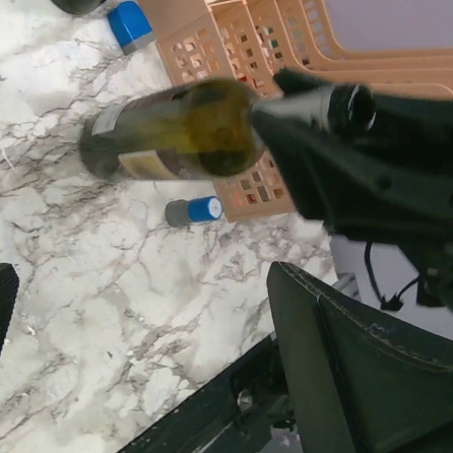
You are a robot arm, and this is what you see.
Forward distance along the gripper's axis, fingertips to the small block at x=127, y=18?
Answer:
The gripper's remaining advance to be level with the small block at x=127, y=18 is 40.5 cm.
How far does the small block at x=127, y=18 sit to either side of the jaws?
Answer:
The side-to-side move that centers the gripper on the small block at x=127, y=18 is 2.9 cm to the left.
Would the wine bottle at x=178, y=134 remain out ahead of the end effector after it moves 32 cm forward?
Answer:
no
